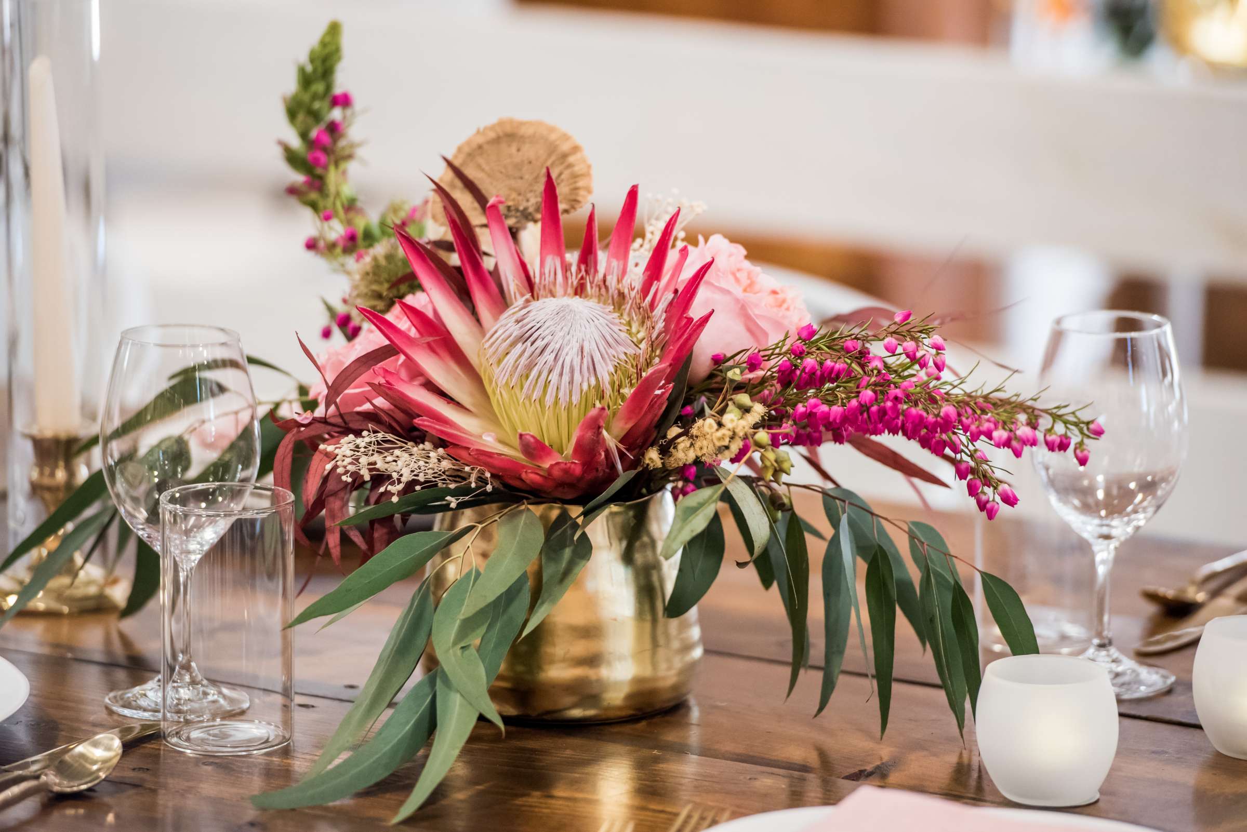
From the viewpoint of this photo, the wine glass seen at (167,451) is 1047 mm away.
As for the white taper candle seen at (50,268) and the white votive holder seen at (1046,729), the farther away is the white taper candle.
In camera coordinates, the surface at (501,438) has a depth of 1023 mm.
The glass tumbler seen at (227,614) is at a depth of 998 mm.
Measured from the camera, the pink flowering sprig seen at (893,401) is 964 mm away.
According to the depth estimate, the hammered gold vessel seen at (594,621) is 1020 mm from the camera.
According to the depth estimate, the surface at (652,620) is 1037 mm from the camera.
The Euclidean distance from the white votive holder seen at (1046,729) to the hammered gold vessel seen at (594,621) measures 227 mm.
